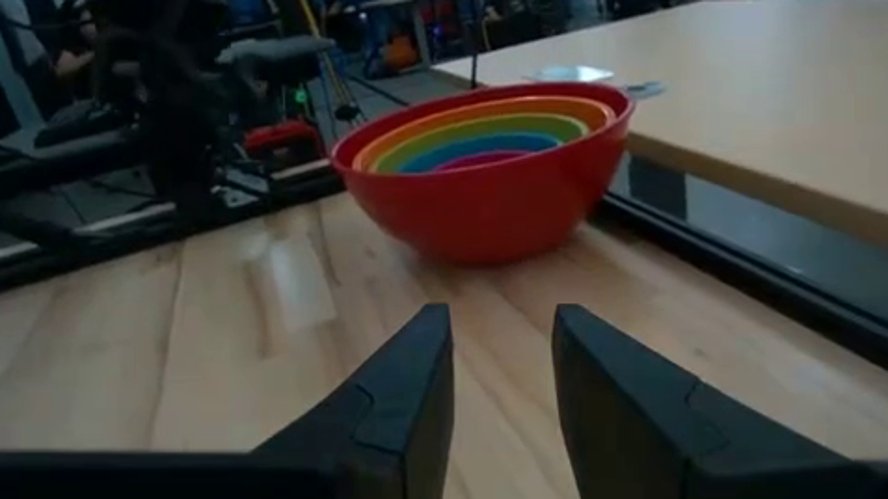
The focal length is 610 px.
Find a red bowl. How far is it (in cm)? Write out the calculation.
Pixel: (488, 213)
Edges: (363, 208), (623, 143)
Size in pixels = √((623 − 363)² + (208 − 143)²) = 268 px
Physical size ≈ 20.6 cm
Distance from the camera = focal length × physical size / size in pixels = 610 × 20.6 / 268 = 46.9 cm
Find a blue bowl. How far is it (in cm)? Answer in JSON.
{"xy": [505, 140], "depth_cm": 58.9}
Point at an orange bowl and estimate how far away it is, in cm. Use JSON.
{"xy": [589, 110], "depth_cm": 53.5}
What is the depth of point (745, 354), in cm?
34.7
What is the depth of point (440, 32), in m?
5.283
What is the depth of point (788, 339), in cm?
35.0
